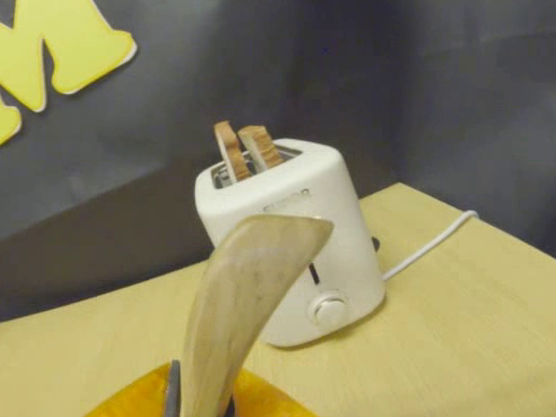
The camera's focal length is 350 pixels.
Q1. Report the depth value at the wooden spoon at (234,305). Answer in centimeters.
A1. Approximately 8.8 centimeters.

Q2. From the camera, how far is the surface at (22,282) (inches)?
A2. Estimated at 22.0 inches.

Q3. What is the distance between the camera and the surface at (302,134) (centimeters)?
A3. Somewhere near 49.0 centimeters.

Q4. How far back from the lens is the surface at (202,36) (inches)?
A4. Its depth is about 16.2 inches.

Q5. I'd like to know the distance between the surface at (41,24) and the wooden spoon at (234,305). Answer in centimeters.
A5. They're about 58.5 centimeters apart.

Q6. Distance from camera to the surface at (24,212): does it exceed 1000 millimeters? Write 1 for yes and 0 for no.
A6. 0

